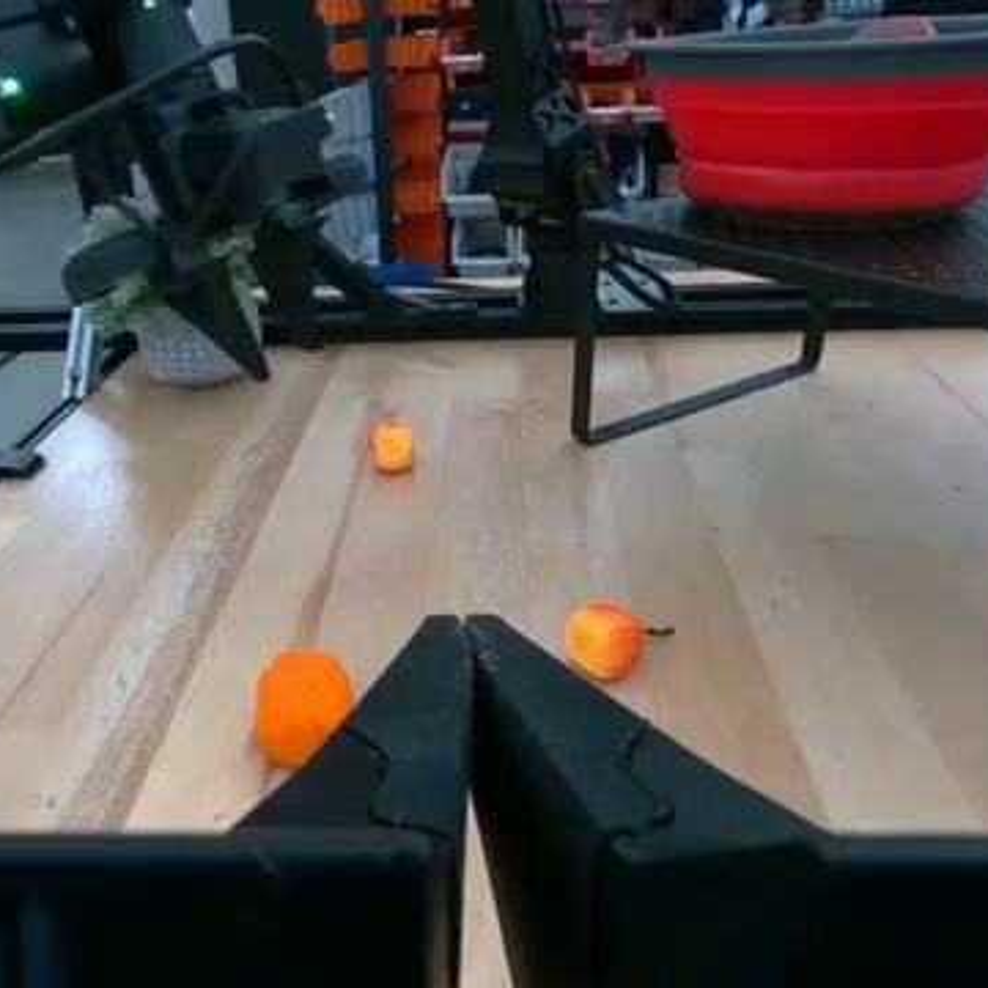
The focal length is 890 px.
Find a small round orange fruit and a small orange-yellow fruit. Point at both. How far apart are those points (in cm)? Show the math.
Small round orange fruit: pixel (303, 690), depth ≈ 31.9 cm
Small orange-yellow fruit: pixel (396, 440), depth ≈ 52.4 cm
Difference across the image ≈ 11.1 cm
Depth difference = 52.4 − 31.9 = 20.5 cm
Straight-line distance = √(difference across the image² + depth difference²) = √(11.1² + 20.5²) = 23.3 cm
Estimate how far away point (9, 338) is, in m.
0.785
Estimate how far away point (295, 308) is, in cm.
51.1
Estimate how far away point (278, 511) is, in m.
0.497
